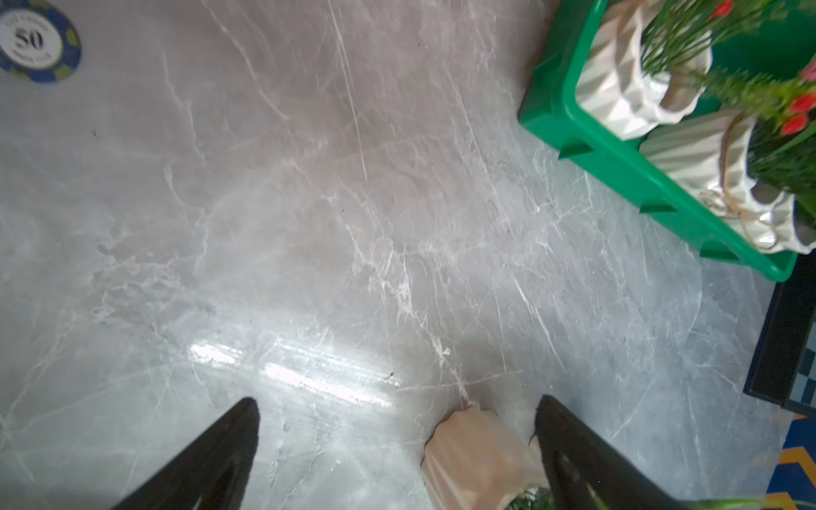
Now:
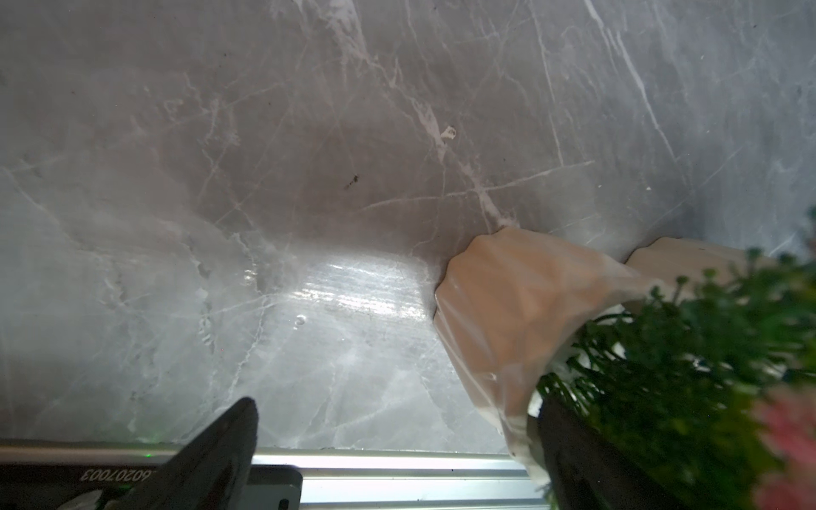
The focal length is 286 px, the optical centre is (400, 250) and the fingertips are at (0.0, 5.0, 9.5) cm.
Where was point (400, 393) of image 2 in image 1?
out of view
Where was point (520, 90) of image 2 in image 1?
[486, 332]
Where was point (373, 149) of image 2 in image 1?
[404, 358]
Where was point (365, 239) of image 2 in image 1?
[390, 410]
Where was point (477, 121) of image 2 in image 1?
[462, 346]
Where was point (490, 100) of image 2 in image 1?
[470, 336]
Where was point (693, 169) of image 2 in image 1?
[574, 377]
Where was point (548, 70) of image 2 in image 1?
[501, 323]
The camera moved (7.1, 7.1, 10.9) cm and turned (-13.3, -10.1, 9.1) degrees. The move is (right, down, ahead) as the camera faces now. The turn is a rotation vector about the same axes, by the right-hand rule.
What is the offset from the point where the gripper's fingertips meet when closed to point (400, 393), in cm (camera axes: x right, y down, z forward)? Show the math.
Match in image 1: out of view, so can't triangulate
Depth ≈ 18.7 cm
Right of the camera ≈ 0.0 cm
Down from the camera ≈ 8.7 cm
Offset = (right, down, depth) - fingertips = (0.0, 8.7, 18.7) - (0.0, 5.0, 9.5) = (0.0, 3.7, 9.2) cm
Between the fingers? no
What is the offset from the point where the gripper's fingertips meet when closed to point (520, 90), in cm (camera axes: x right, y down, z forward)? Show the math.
Match in image 1: (486, 332)
Lens distortion: small, but non-square pixels can throw off triangulation
Depth ≈ 14.9 cm
Right of the camera ≈ 6.3 cm
Down from the camera ≈ -7.8 cm
Offset = (right, down, depth) - fingertips = (6.3, -7.8, 14.9) - (0.0, 5.0, 9.5) = (6.3, -12.8, 5.4) cm
Between the fingers? no
